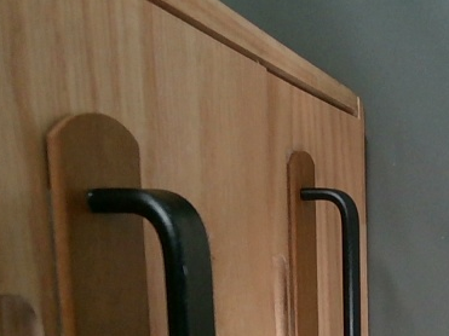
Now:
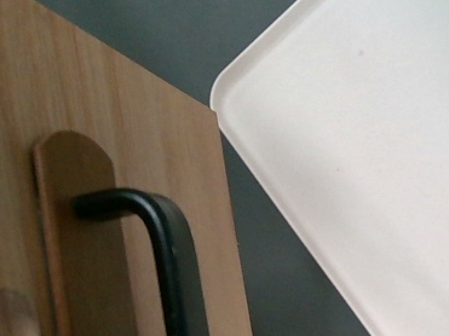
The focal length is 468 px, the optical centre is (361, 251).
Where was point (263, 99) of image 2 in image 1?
out of view
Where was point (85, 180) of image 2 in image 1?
moved
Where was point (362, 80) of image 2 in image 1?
out of view
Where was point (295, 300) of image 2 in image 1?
out of view
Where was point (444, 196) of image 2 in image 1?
out of view
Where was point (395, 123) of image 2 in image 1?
out of view
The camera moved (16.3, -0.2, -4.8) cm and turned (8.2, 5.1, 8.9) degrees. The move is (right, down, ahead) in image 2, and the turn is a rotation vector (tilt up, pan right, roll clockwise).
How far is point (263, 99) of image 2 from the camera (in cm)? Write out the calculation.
In image 1: out of view, so can't triangulate
Estimated depth: about 41.8 cm
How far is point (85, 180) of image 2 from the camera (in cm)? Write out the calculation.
In image 1: it moved, so can't triangulate
Estimated depth: about 15.4 cm
